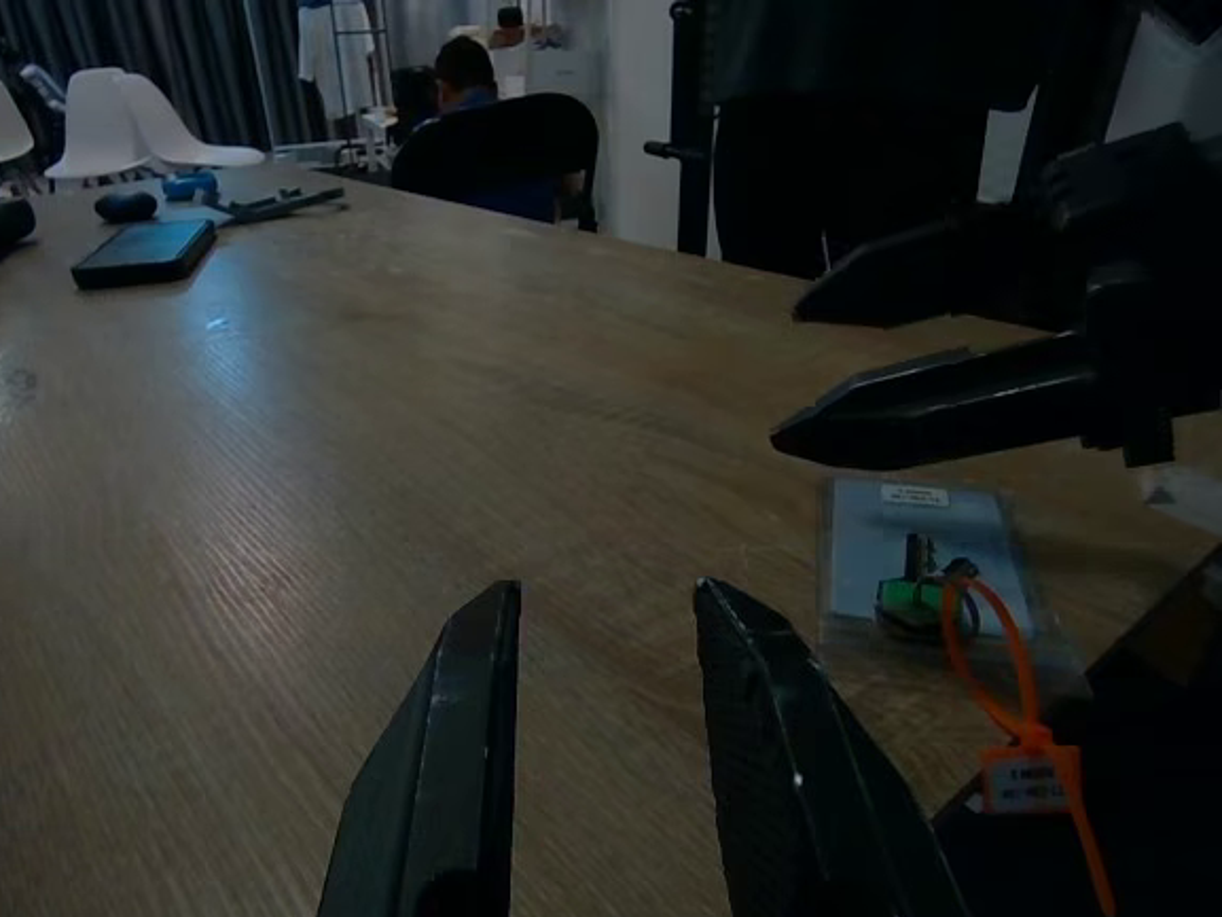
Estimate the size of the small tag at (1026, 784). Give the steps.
Real size ≈ 1.4 cm
Opposite edges: (1026, 748), (1026, 812)
Size in the image = 812 - 748 = 64 px
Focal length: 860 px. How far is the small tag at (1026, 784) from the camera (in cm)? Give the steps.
Depth = focal length · real size / size in the image = 860 · 1.4 / 64 = 18.8 cm
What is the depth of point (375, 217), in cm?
81.7
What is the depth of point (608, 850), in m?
0.184
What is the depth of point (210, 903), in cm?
17.3
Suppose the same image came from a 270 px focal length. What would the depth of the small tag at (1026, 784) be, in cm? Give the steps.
Depth = focal length · real size / size in the image = 270 · 1.4 / 64 = 5.9 cm
